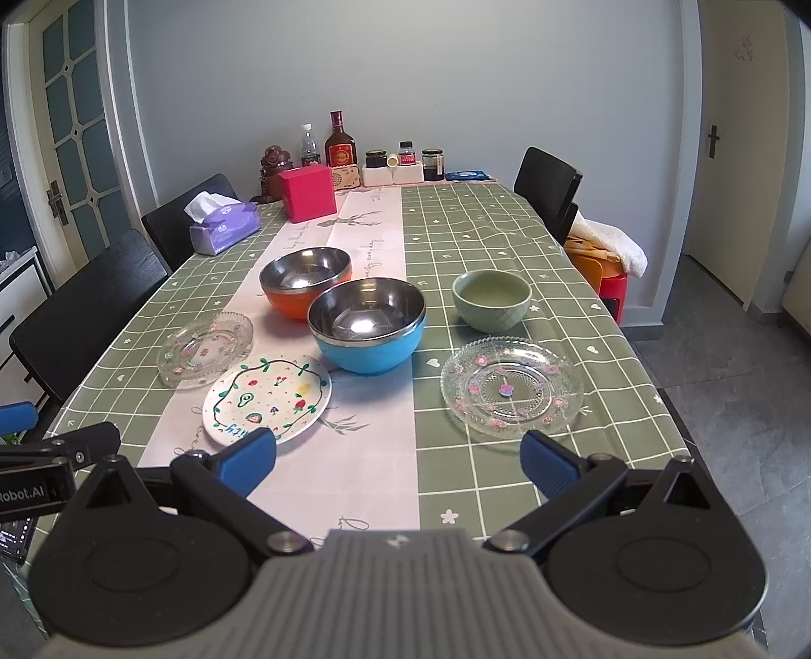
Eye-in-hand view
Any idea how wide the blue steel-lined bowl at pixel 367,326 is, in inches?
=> 4.8 in
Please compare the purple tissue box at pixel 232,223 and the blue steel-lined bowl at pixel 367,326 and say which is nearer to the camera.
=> The blue steel-lined bowl
